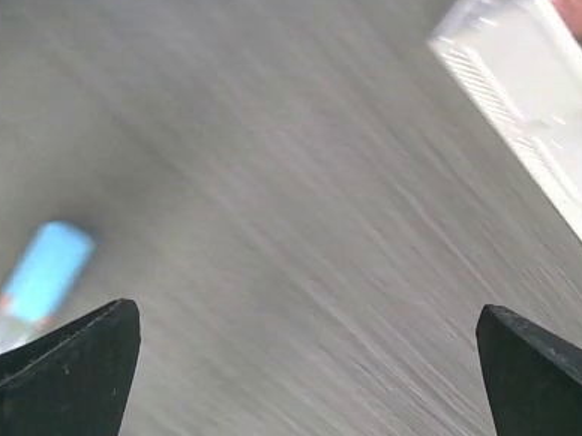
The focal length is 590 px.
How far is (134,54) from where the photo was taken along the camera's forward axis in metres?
0.303

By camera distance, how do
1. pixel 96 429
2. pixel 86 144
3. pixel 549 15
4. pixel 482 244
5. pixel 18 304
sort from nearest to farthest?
pixel 96 429 < pixel 18 304 < pixel 86 144 < pixel 549 15 < pixel 482 244

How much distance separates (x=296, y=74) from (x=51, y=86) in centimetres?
13.2

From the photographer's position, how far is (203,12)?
32.0 centimetres

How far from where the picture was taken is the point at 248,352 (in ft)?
1.067

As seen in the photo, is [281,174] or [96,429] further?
[281,174]

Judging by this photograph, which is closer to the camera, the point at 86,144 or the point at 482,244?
the point at 86,144

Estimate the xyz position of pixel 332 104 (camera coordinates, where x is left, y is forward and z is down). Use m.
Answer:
(-0.025, 0.353, -0.068)

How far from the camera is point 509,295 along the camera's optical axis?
0.413 meters

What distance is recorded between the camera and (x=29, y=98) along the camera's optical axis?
11.07 inches

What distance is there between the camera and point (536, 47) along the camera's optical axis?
1.094 ft

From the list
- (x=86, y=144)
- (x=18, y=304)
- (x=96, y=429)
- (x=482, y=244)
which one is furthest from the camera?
(x=482, y=244)

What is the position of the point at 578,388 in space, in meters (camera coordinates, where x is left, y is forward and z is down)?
(-0.045, 0.088, 0.027)

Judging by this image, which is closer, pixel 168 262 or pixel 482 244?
pixel 168 262

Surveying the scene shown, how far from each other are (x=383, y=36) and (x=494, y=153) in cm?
11.6

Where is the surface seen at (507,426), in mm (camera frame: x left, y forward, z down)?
(-46, 121, 45)

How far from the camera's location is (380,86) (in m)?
0.369

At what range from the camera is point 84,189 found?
11.43 inches

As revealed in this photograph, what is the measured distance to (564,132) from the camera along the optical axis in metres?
0.371

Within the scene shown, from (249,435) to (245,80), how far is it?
0.648ft

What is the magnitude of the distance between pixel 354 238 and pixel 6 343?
0.641 ft

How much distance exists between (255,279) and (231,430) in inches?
3.31

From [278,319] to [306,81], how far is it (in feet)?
0.456
